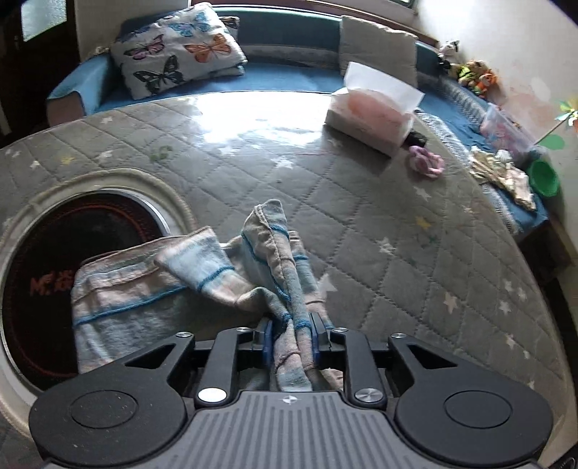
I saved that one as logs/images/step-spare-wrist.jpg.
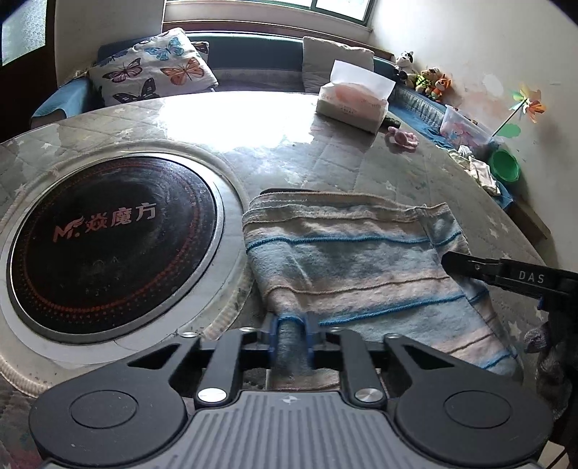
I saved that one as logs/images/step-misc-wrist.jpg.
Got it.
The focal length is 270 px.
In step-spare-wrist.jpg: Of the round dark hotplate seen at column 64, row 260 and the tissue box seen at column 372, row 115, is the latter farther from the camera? yep
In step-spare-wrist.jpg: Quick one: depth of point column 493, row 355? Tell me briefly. I'd estimate 223 millimeters.
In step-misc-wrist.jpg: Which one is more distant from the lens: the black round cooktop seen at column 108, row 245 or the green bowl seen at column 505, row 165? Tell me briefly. The green bowl.
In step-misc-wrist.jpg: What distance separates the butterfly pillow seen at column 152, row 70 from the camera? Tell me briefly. 1004 millimeters, roughly.
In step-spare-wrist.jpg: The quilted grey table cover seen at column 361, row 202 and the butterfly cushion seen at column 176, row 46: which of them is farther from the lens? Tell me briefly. The butterfly cushion is deeper.
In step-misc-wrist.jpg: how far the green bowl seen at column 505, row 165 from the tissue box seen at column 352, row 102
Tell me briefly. Best guess: 1595 millimeters.
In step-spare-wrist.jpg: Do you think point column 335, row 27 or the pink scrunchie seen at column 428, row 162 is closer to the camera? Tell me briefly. The pink scrunchie seen at column 428, row 162 is closer.
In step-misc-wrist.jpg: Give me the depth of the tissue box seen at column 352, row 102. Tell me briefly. The camera is 419 millimeters from the tissue box seen at column 352, row 102.
